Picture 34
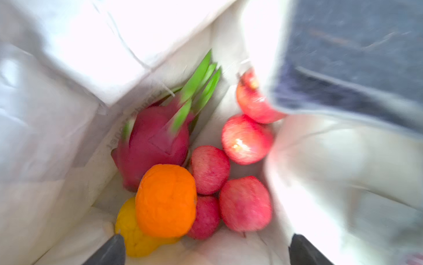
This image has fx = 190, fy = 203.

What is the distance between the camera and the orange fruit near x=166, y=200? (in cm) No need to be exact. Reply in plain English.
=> The depth at the orange fruit near x=166, y=200 is 17cm.
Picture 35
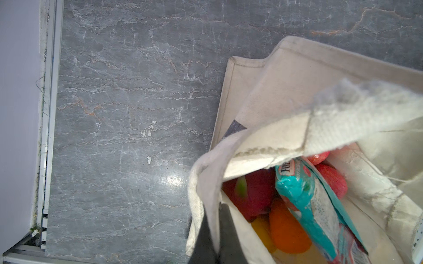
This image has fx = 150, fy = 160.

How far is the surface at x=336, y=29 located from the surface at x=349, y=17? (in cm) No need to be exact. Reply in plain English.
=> The distance from the surface at x=336, y=29 to the surface at x=349, y=17 is 3cm.
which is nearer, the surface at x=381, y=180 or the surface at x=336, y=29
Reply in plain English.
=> Weighing the surface at x=381, y=180 against the surface at x=336, y=29 for camera distance, the nearer is the surface at x=381, y=180.
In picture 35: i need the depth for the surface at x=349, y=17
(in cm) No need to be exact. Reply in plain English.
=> The range from the camera to the surface at x=349, y=17 is 27cm.
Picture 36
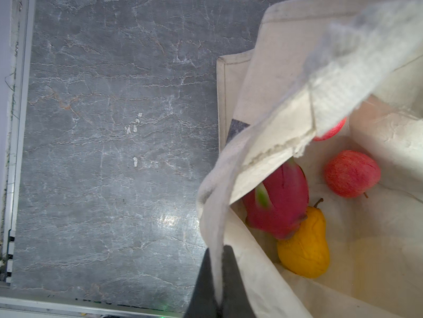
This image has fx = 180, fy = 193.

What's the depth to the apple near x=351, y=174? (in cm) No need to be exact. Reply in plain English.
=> The z-distance from the camera to the apple near x=351, y=174 is 23cm.
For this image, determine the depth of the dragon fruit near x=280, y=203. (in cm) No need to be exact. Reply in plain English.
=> The distance from the camera to the dragon fruit near x=280, y=203 comes out to 21cm.
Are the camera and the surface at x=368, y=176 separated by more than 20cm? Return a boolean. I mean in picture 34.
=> false
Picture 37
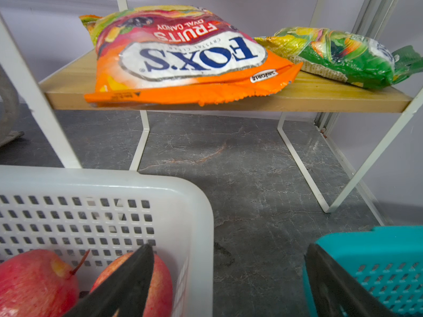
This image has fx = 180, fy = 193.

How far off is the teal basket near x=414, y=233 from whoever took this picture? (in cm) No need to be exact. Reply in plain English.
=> The camera sees the teal basket near x=414, y=233 at a depth of 11cm.
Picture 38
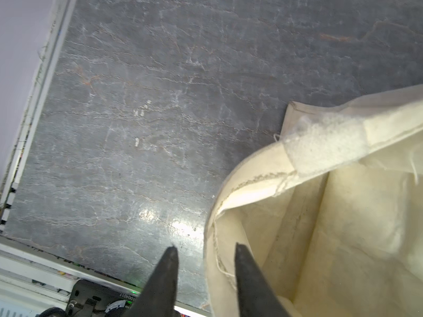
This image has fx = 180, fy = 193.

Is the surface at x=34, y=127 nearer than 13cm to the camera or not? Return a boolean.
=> false
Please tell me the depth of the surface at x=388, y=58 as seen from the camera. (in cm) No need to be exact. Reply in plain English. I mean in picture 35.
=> The distance from the camera to the surface at x=388, y=58 comes out to 28cm.
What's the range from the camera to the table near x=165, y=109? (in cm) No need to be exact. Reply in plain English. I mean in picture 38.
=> The depth of the table near x=165, y=109 is 31cm.
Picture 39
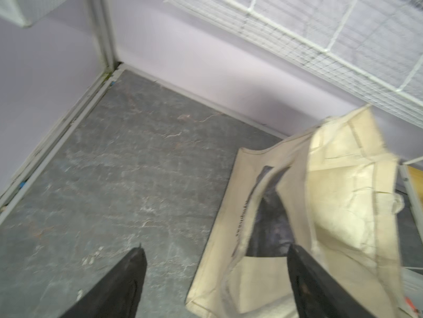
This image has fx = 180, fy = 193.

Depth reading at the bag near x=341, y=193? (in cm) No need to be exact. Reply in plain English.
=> The distance between the lens and the bag near x=341, y=193 is 35cm.
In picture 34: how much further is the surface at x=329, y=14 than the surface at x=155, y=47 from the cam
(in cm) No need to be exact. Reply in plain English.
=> Compared with the surface at x=155, y=47, the surface at x=329, y=14 is farther from the lens by 17cm.
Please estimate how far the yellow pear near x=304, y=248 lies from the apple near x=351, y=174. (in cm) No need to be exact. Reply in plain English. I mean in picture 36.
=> The vector from the yellow pear near x=304, y=248 to the apple near x=351, y=174 has a length of 11cm.
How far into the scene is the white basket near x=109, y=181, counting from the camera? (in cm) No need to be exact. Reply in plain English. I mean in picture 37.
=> The white basket near x=109, y=181 appears at a camera distance of 15cm.
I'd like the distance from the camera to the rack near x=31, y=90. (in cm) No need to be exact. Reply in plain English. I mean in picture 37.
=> From the lens, the rack near x=31, y=90 is about 12cm away.
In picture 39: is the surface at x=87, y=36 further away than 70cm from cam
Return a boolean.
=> false
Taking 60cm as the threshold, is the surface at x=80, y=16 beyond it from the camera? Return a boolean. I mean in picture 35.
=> false
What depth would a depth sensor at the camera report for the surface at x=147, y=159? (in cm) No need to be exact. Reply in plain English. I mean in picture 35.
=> The surface at x=147, y=159 is at a depth of 28cm.
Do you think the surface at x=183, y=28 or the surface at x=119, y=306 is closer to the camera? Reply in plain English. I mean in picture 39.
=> Weighing the surface at x=183, y=28 against the surface at x=119, y=306 for camera distance, the nearer is the surface at x=119, y=306.
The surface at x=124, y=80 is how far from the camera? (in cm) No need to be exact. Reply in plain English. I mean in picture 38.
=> The range from the camera to the surface at x=124, y=80 is 30cm.
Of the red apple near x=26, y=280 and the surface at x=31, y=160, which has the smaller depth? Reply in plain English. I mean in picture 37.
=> Of the surface at x=31, y=160 and the red apple near x=26, y=280, the one nearer the lens is the red apple near x=26, y=280.
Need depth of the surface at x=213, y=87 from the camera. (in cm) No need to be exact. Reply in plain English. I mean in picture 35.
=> In camera coordinates, the surface at x=213, y=87 has a depth of 27cm.
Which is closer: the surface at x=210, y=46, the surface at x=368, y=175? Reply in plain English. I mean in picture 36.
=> Of the surface at x=368, y=175 and the surface at x=210, y=46, the one nearer the lens is the surface at x=368, y=175.
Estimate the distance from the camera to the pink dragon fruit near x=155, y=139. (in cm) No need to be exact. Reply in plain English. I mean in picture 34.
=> The distance between the lens and the pink dragon fruit near x=155, y=139 is 22cm.
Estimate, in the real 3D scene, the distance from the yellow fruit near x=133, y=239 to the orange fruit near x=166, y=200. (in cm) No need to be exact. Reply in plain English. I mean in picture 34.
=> The real-world distance between the yellow fruit near x=133, y=239 and the orange fruit near x=166, y=200 is approximately 9cm.
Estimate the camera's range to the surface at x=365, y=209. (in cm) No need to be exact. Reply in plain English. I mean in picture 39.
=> Relative to the camera, the surface at x=365, y=209 sits at a depth of 33cm.
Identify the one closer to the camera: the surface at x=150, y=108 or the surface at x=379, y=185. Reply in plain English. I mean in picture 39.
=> When the surface at x=150, y=108 and the surface at x=379, y=185 are compared by distance to the camera, the closer is the surface at x=379, y=185.
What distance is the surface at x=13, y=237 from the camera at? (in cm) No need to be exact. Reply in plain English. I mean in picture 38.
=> The distance between the lens and the surface at x=13, y=237 is 30cm.
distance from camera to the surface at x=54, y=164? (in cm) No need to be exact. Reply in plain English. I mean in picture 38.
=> The camera sees the surface at x=54, y=164 at a depth of 30cm.
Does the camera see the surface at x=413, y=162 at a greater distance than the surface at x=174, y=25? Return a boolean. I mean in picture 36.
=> false
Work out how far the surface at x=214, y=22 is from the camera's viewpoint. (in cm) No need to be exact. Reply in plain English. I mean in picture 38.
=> The surface at x=214, y=22 lies at roughly 30cm from the camera.
